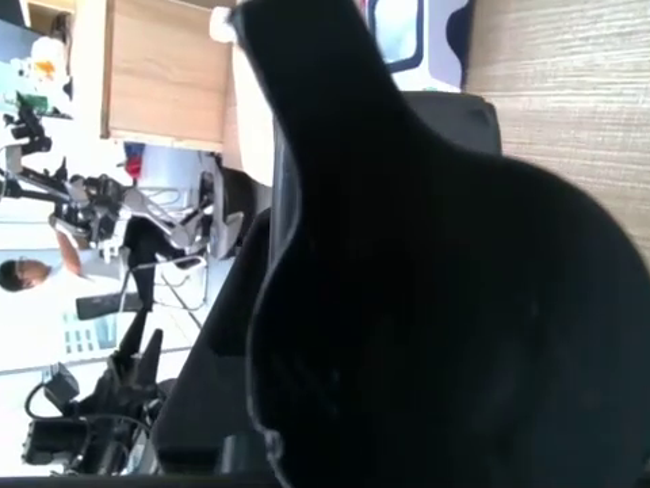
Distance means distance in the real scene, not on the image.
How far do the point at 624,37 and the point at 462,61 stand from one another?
0.483 feet

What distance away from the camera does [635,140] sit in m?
0.314

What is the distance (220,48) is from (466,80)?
0.706m

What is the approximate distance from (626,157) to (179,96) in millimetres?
881

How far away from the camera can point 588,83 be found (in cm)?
34.3

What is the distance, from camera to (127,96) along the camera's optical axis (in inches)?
36.10

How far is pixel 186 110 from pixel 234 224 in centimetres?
143.7

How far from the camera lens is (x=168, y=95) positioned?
3.132ft

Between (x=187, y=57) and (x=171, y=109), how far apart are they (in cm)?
11.5

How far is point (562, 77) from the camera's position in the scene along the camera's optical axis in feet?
1.184

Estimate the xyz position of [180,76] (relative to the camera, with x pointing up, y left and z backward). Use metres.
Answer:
(0.365, 0.314, -0.955)

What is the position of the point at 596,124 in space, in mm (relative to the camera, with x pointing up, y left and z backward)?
(91, -206, -337)

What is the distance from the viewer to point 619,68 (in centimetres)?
32.5

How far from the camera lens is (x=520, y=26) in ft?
1.298

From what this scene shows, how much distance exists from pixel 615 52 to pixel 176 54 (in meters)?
0.849

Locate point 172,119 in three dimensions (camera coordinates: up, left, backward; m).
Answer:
(0.276, 0.338, -0.974)

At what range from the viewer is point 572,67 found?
0.355 m

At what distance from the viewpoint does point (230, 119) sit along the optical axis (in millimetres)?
993
